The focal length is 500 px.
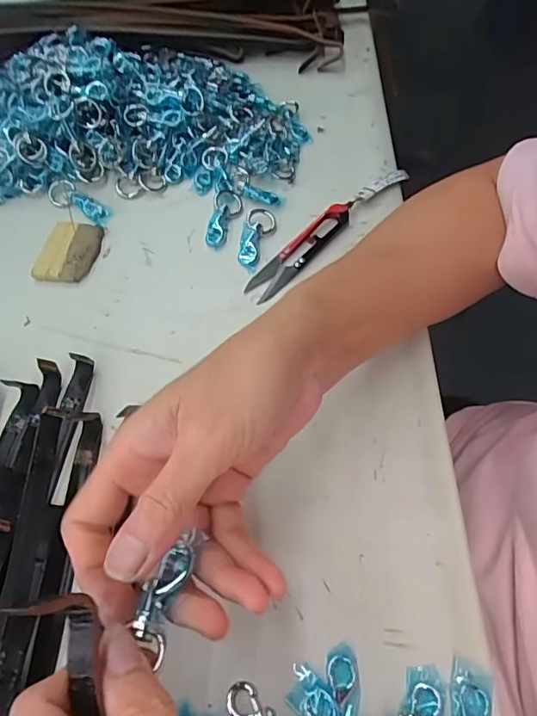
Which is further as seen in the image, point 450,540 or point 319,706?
point 450,540

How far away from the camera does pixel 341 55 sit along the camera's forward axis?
1.576 feet

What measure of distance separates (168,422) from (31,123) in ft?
1.044

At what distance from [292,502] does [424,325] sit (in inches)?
5.42

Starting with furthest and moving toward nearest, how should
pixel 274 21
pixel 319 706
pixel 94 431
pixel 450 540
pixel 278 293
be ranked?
pixel 274 21
pixel 278 293
pixel 94 431
pixel 450 540
pixel 319 706

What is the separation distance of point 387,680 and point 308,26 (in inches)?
21.33

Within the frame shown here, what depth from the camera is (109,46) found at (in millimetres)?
469

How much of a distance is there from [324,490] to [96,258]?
0.239m

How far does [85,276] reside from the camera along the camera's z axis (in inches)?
14.36

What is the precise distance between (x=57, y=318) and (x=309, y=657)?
26.1cm

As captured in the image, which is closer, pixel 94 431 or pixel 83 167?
pixel 94 431

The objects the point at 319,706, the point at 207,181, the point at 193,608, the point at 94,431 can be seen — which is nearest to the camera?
the point at 193,608

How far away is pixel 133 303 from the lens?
35.5 cm

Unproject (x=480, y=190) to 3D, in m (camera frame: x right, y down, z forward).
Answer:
(0.135, -0.106, 0.318)

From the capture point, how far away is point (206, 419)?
0.639 feet

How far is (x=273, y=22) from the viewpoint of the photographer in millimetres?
486

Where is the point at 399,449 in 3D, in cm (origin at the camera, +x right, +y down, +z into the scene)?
(7.8, 5.4, 29.6)

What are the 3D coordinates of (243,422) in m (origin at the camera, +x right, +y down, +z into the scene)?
(-0.010, 0.026, 0.199)

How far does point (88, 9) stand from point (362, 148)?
30.2 centimetres

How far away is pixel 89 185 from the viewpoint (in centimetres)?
41.2

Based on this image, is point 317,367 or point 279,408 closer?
point 279,408

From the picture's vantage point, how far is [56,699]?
0.160 metres

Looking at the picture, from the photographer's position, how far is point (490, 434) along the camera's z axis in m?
0.405
